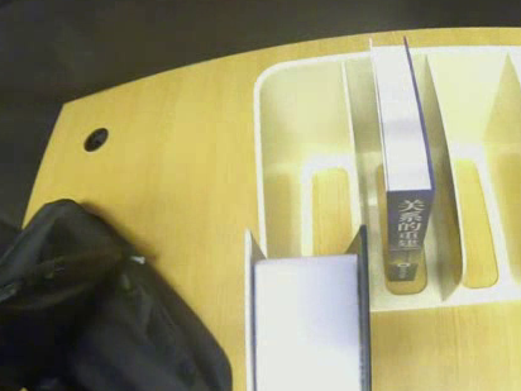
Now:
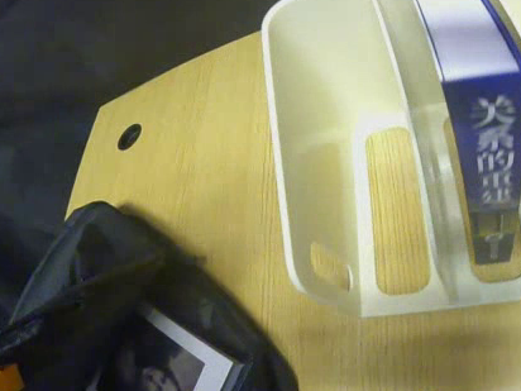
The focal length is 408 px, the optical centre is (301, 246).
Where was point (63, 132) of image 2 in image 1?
[24, 124]
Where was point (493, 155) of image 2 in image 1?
[408, 223]
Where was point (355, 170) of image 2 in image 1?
[301, 199]
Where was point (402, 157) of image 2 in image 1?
[341, 192]
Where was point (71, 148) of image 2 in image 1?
[31, 141]
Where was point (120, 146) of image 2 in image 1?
[86, 147]
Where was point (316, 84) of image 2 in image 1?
[284, 133]
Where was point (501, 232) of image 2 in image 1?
[409, 262]
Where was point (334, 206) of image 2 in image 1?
[288, 231]
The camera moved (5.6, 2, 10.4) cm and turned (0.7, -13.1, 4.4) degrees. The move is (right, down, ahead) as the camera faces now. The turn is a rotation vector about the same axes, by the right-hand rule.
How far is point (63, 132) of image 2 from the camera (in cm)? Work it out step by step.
Same point in image 1: (24, 124)
Lens distortion: too large to triangulate
Depth by eye ~ 76.5 cm
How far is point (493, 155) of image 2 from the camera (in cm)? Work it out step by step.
Same point in image 1: (408, 223)
Lens distortion: too large to triangulate
Depth by eye ~ 15.0 cm
